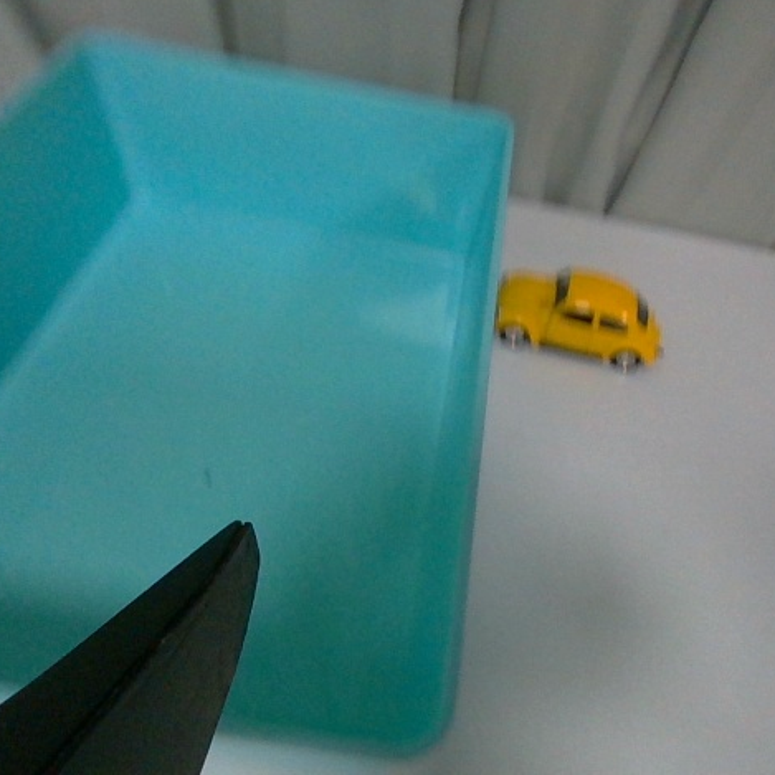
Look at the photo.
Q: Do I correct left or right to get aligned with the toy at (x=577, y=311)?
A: Right, I think.
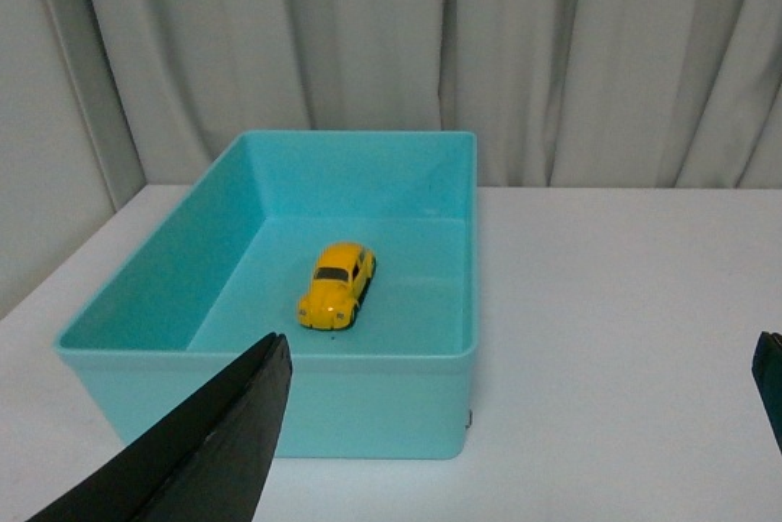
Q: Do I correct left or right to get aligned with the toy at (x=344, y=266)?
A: Left, I think.
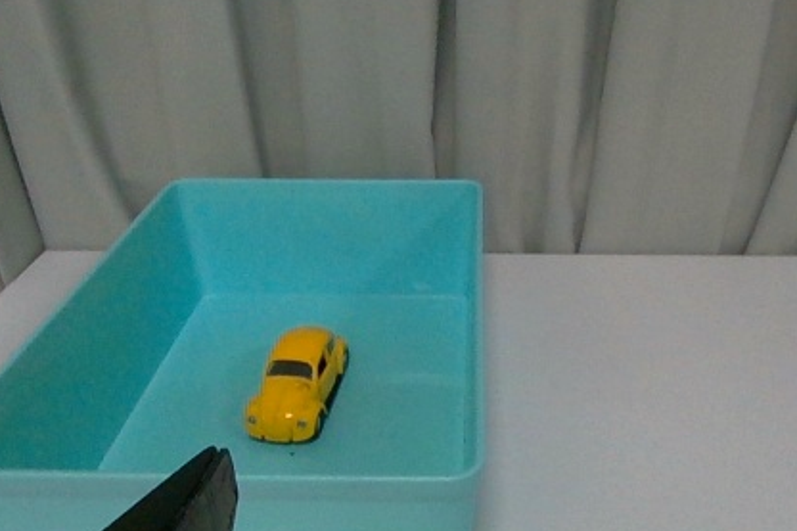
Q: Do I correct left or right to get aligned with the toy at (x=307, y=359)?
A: Left, I think.
